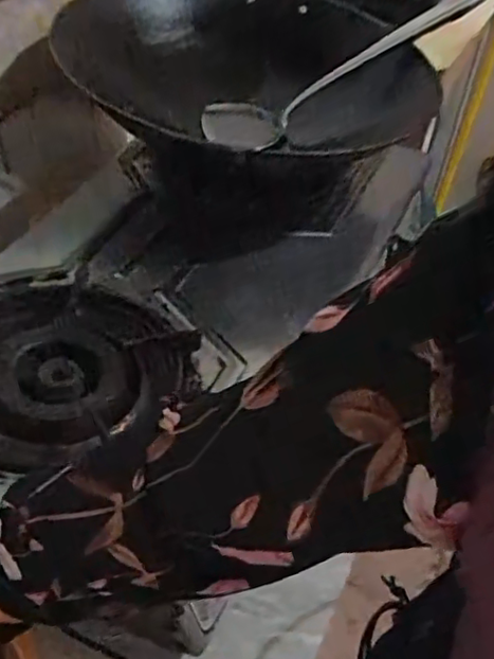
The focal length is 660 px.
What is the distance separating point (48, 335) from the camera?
0.622 meters

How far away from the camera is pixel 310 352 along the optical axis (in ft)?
0.867

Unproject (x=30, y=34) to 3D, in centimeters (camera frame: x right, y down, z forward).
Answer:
(-24.9, -32.2, 82.4)

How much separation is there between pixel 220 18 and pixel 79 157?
0.255 meters

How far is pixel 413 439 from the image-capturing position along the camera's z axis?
0.720 feet

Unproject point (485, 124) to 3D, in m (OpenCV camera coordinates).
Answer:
(0.451, -0.369, 1.373)

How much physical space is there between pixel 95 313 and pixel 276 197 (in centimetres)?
27.1

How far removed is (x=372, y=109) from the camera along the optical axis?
0.916 metres

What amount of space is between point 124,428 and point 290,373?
328 millimetres

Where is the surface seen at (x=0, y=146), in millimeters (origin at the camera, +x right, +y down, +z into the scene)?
(-299, -210, 846)

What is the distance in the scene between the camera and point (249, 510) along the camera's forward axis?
26.5 centimetres

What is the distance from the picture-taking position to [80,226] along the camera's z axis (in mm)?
805

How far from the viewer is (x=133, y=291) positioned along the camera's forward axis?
66.9 centimetres

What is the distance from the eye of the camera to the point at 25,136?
87.9 cm

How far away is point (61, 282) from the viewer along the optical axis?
0.676m
